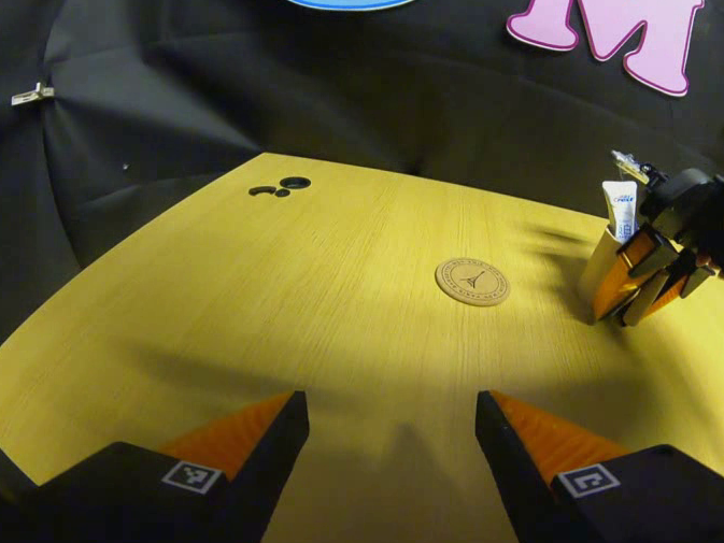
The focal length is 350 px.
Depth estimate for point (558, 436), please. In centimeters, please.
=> The camera is 10.0 cm from point (558, 436).
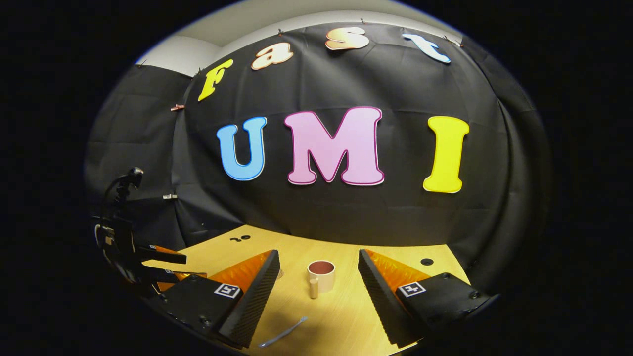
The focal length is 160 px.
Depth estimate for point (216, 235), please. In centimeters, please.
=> The camera is 83.6 cm from point (216, 235).
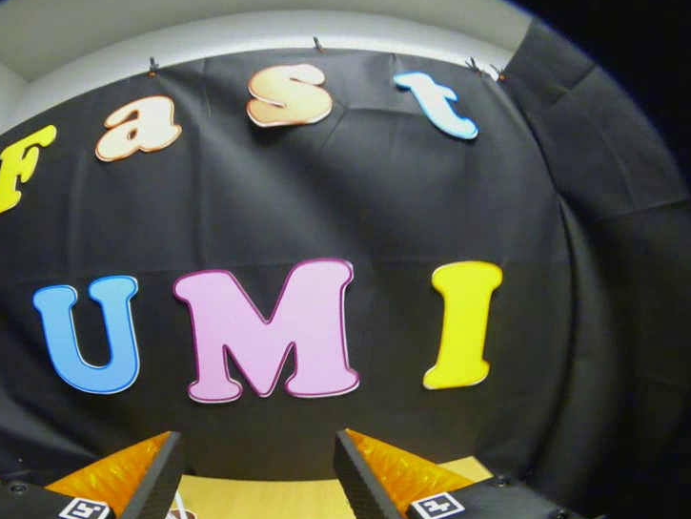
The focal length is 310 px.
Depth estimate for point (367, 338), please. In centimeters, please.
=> The camera is 58.3 cm from point (367, 338).
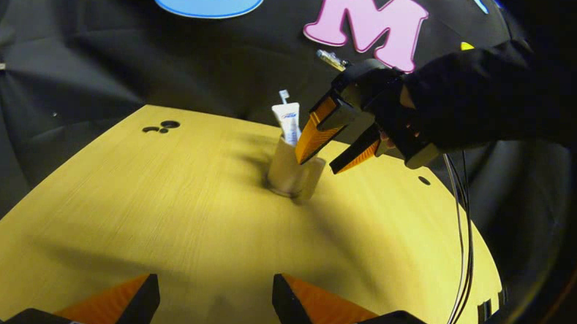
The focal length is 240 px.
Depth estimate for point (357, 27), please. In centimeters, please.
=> The camera is 51.9 cm from point (357, 27).
